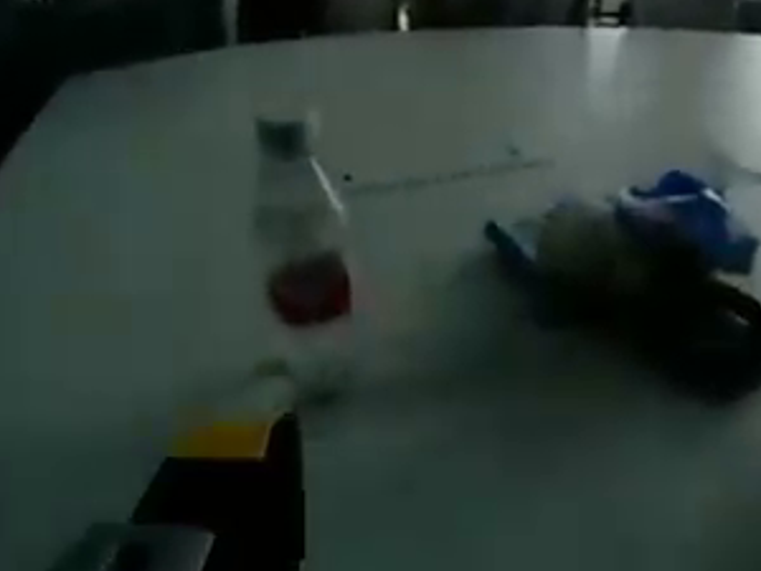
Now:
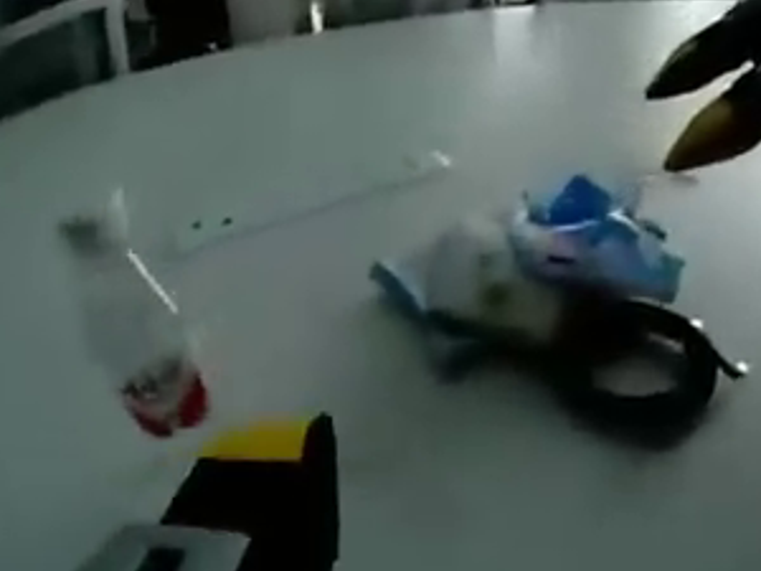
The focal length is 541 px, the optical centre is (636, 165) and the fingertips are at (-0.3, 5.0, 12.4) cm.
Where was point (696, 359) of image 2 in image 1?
[760, 334]
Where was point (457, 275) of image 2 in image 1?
[568, 235]
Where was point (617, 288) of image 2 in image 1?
[705, 255]
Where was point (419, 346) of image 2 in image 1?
[521, 297]
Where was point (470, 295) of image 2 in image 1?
[579, 253]
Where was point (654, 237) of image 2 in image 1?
[738, 218]
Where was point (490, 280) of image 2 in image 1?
[599, 240]
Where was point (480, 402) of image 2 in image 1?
[570, 349]
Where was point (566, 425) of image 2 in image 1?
[643, 377]
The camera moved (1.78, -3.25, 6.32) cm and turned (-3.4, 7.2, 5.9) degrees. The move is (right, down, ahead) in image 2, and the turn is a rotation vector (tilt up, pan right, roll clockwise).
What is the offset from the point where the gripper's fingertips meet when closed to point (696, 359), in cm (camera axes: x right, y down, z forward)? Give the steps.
In image 1: (760, 334)
Lens distortion: small
Corrected for the turn = (760, 334) rotated by (3.4, -7.2, -5.9) degrees = (703, 286)
Parallax in y = 286 − 359 = -73 px
Pixels from centre = 286 − 165 = 121 px
Depth = (focal length × move down − pixels from centre × move ahead) ÷ parallax = (541 × (-3.25) − 121 × 6.32) ÷ (-73) = (-1758.25 − 764.72) ÷ (-73) = -2522.97 ÷ (-73) = 34.6 cm
Right of the camera ≈ 4.0 cm
Down from the camera ≈ 13.0 cm
From the fingertips = (right, down, depth) − fingertips = (4.0, 13.0, 34.6) − (-0.3, 5.0, 12.4) = (4.3, 8.0, 22.2) cm
Would the fingertips close on that exact spot? no
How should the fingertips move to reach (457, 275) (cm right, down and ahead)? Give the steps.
In image 1: (568, 235)
Lens distortion: too large to triangulate
Depth ≈ 31.1 cm
Right of the camera ≈ -10.8 cm
Down from the camera ≈ 6.7 cm
From the fingertips = (right, down, depth) − fingertips = (-10.8, 6.7, 31.1) − (-0.3, 5.0, 12.4) = (-10.5, 1.7, 18.7) cm
Would the fingertips close on that exact spot? no
